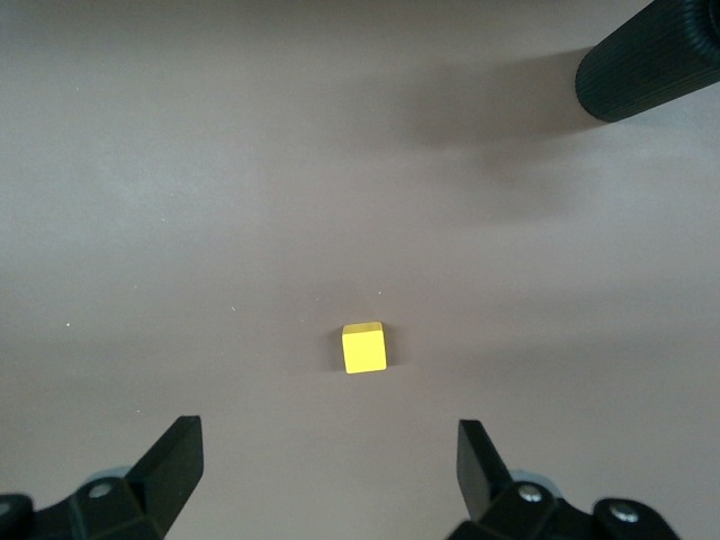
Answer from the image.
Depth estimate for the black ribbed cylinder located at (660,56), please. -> That's 0.383 m.
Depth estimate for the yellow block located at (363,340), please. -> That's 0.521 m.
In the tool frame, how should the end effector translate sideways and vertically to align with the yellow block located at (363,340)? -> The alignment correction needed for the yellow block located at (363,340) in gripper coordinates is 0.015 m right and 0.063 m down.
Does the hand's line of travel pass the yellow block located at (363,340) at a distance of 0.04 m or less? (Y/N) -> N
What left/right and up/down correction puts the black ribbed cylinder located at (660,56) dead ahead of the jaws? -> 0.278 m right and 0.224 m up to line up with the black ribbed cylinder located at (660,56).
